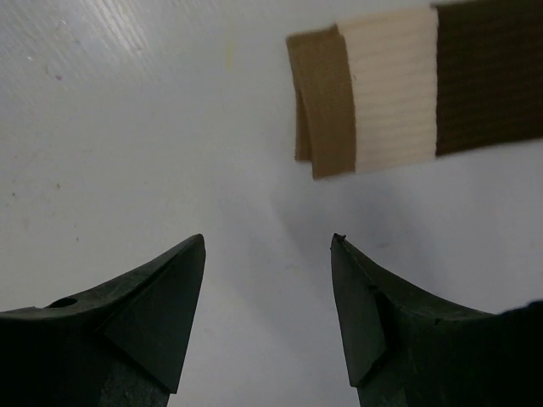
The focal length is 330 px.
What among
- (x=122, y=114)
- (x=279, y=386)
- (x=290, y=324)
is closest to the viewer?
(x=122, y=114)

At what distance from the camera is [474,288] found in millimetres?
237

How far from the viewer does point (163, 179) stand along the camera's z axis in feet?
0.674

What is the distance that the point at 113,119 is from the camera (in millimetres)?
190

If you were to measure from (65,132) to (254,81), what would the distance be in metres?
0.116

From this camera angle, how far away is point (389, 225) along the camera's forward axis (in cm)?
21.6

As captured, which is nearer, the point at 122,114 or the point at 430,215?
the point at 122,114

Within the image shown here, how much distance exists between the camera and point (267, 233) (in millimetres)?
221

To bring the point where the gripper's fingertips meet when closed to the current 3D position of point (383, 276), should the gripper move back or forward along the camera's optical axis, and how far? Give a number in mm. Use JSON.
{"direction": "back", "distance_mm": 53}

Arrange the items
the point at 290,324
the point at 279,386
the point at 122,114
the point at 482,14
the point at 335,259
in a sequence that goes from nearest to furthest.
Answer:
the point at 335,259 → the point at 482,14 → the point at 122,114 → the point at 290,324 → the point at 279,386

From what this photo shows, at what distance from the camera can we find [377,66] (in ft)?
0.562

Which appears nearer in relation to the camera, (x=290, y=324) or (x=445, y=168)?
(x=445, y=168)

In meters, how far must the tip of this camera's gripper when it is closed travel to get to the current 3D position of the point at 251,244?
0.077

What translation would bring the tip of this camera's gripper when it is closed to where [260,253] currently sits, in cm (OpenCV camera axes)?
(-0.7, 1.7, 7.9)

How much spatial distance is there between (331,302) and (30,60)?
238 mm

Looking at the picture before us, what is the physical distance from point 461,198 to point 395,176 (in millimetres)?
46

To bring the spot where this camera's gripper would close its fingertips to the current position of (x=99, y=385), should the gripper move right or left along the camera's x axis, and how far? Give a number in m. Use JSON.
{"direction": "left", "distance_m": 0.032}

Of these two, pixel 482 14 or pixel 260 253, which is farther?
pixel 260 253

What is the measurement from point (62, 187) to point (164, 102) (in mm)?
90

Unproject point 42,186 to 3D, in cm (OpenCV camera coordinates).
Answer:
(-15.0, -0.9, 21.0)

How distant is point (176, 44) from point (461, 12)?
14.3cm

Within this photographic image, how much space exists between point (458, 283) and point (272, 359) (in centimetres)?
15.6

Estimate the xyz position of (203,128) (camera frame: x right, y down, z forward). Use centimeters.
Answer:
(-4.3, -4.2, 19.1)

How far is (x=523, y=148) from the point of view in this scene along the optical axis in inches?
7.53

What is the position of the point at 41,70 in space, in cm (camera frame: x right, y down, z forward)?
(-12.8, -7.1, 17.9)

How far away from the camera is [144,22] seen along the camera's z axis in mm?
168

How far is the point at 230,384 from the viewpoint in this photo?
0.948 feet
